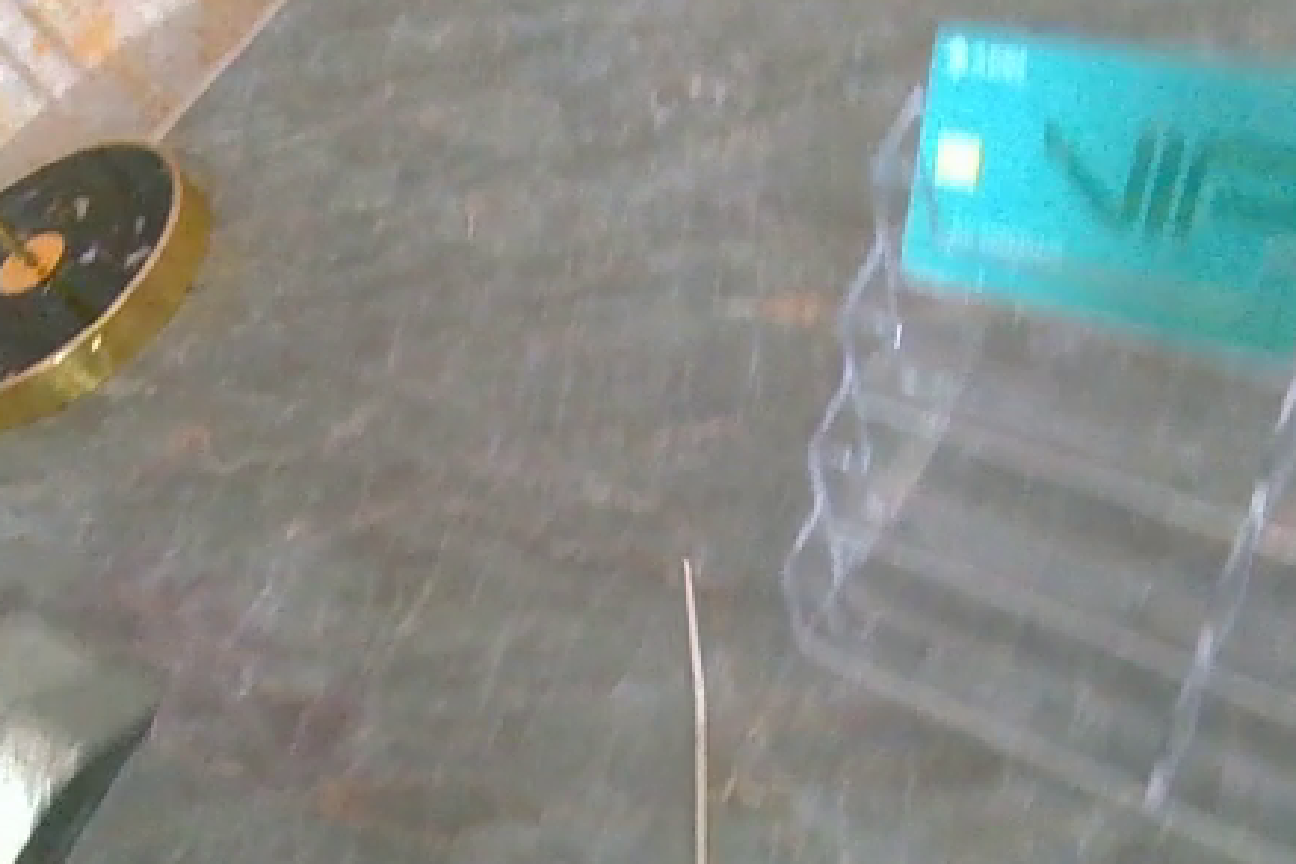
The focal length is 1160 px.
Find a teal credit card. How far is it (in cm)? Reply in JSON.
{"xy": [1146, 193], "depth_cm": 23.7}
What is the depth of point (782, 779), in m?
0.298
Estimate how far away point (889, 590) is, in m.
0.315
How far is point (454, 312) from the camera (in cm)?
43.3
